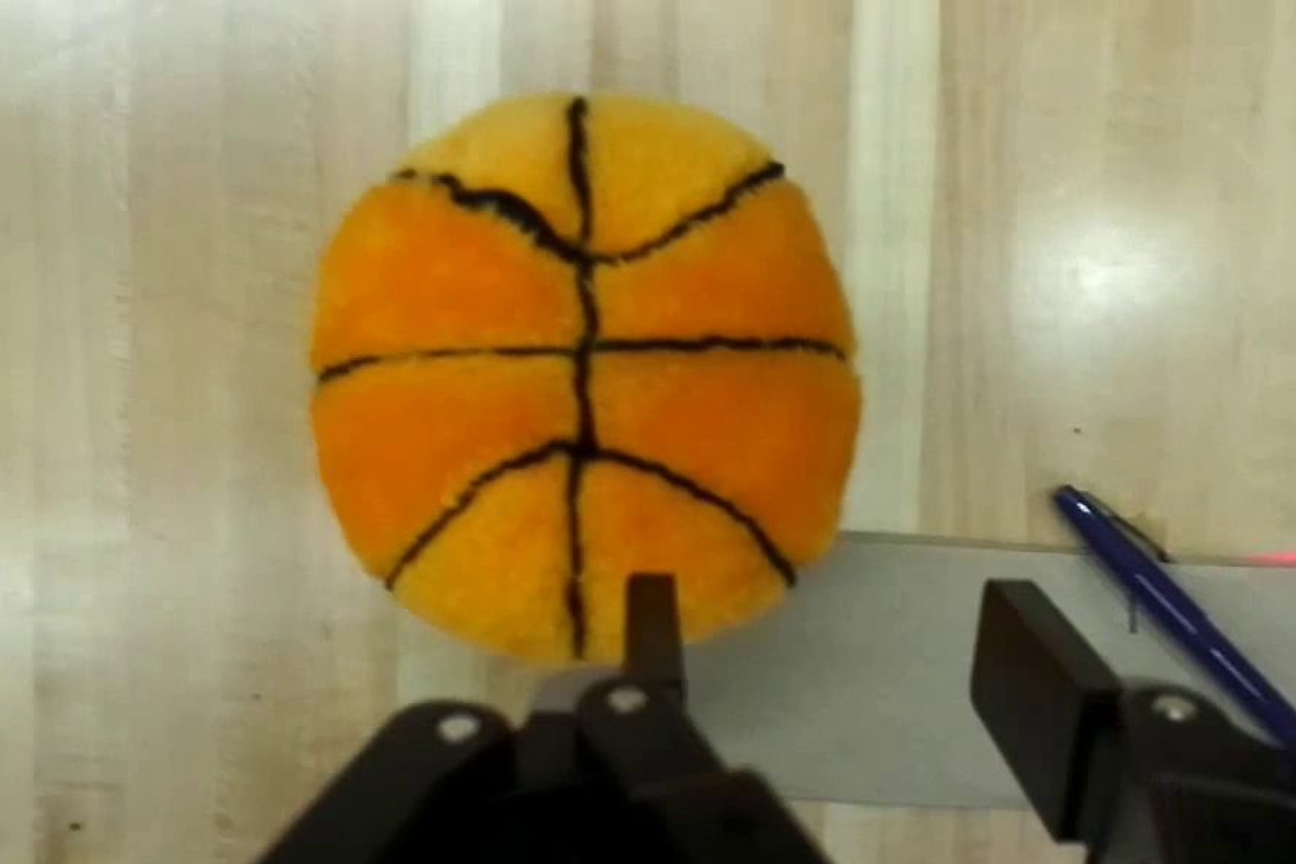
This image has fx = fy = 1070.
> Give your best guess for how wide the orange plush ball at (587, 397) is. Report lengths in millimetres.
121
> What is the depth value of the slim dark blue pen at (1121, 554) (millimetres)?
318
